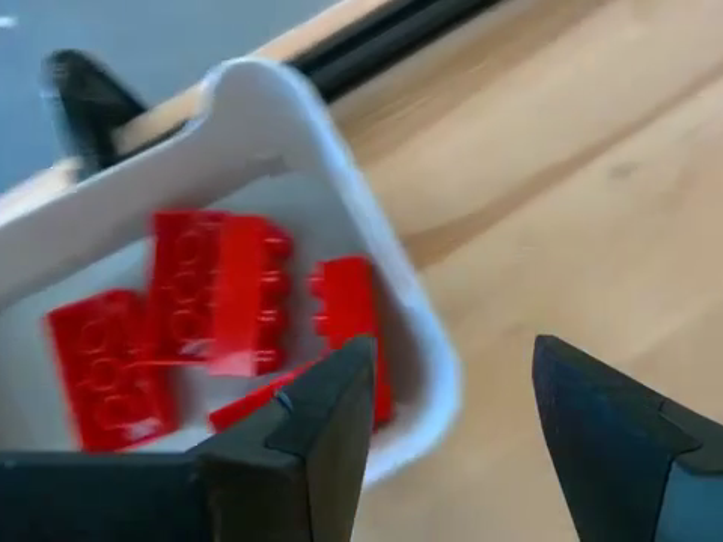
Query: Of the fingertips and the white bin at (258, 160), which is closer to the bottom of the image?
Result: The fingertips.
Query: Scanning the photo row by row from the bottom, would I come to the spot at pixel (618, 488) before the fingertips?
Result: Yep.
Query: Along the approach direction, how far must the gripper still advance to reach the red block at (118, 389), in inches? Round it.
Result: Around 3 inches.
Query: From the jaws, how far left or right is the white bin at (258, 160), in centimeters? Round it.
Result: 8 centimeters to the left.
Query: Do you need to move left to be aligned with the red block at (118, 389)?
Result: Yep.
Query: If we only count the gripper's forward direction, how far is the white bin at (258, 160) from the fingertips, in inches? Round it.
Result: Around 5 inches.
